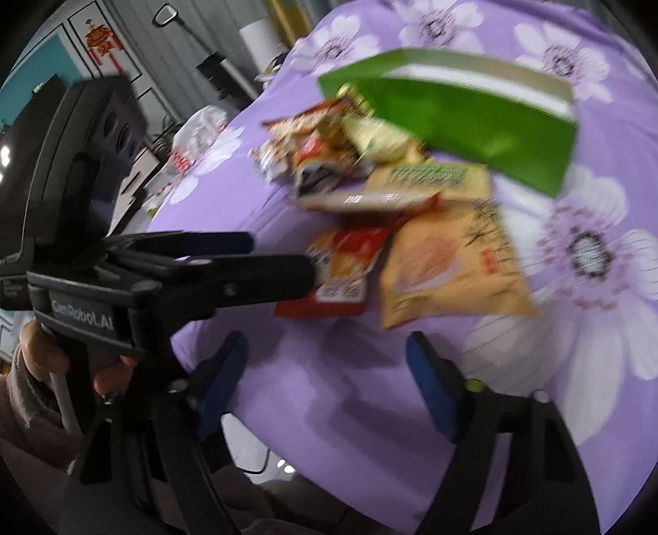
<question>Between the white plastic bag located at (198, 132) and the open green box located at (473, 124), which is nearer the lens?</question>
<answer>the open green box</answer>
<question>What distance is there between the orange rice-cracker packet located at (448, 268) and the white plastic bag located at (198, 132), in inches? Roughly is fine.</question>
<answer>34 inches</answer>
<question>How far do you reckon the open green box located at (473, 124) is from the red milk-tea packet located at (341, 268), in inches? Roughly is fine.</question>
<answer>6 inches</answer>
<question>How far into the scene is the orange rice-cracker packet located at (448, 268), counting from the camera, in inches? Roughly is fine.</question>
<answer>5 inches</answer>
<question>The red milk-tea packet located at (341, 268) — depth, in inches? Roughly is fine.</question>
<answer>6 inches</answer>
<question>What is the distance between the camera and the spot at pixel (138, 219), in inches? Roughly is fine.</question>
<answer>59 inches</answer>
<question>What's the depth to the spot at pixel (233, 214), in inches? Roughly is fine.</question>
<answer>10 inches</answer>
